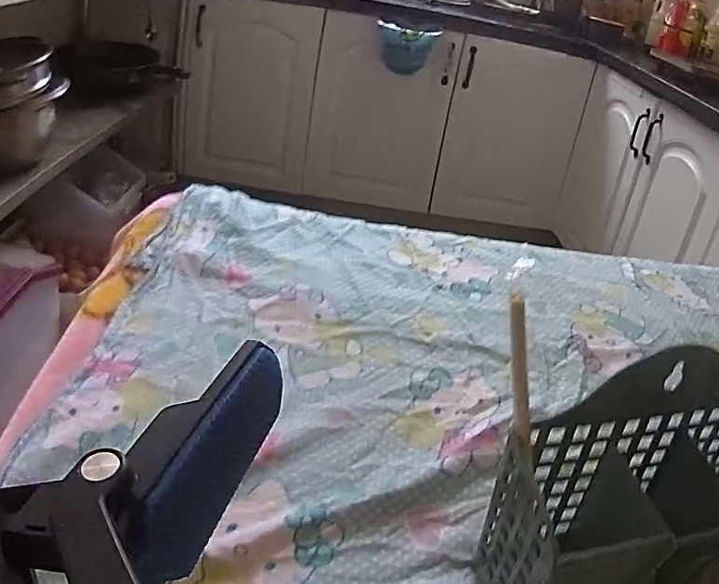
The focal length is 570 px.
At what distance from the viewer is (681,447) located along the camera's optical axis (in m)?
0.27

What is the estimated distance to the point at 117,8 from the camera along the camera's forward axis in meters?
1.49

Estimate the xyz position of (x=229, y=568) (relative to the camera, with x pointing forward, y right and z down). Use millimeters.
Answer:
(297, -82, 158)

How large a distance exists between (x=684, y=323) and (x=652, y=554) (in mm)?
394

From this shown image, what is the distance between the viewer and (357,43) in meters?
1.51

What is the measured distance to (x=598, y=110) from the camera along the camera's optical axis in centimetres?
147.5

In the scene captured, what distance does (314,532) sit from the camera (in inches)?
12.83

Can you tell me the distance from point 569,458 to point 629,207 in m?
1.16

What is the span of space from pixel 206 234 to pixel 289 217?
0.343 ft

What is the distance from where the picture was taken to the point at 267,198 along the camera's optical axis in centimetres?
181.1

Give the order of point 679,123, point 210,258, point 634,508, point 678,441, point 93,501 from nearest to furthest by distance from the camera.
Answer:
point 93,501 < point 634,508 < point 678,441 < point 210,258 < point 679,123

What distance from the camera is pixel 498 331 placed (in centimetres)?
51.5

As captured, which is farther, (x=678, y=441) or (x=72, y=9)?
(x=72, y=9)

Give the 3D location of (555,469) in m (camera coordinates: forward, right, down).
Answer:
(0.278, 0.096, 0.096)

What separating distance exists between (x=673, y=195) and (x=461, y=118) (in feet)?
2.43

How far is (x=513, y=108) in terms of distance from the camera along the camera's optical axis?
1582 millimetres

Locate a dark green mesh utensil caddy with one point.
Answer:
[628, 512]

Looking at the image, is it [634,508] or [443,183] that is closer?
[634,508]
